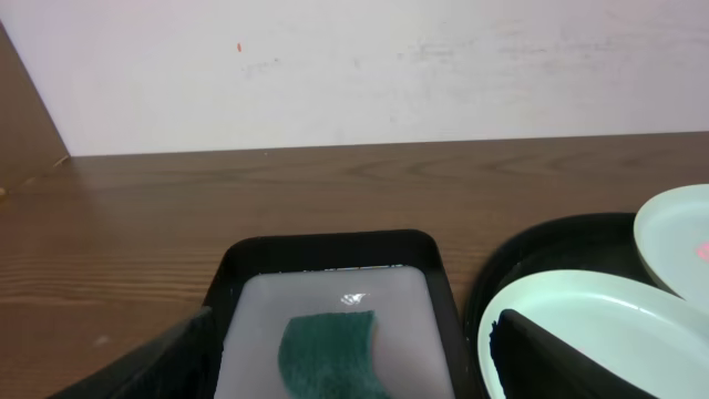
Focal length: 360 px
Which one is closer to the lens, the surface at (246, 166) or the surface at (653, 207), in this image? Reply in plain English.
Of the two, the surface at (246, 166) and the surface at (653, 207), the one nearest the camera is the surface at (653, 207).
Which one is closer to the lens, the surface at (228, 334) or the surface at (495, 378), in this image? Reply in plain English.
Of the two, the surface at (228, 334) and the surface at (495, 378), the one nearest the camera is the surface at (495, 378).
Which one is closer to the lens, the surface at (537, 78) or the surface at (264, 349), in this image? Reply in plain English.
Of the two, the surface at (537, 78) and the surface at (264, 349), the one nearest the camera is the surface at (264, 349).
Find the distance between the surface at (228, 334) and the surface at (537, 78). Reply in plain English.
The surface at (228, 334) and the surface at (537, 78) are 546 millimeters apart.
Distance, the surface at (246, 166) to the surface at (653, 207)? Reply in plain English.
Straight-line distance, the surface at (246, 166) to the surface at (653, 207): 514 millimeters.
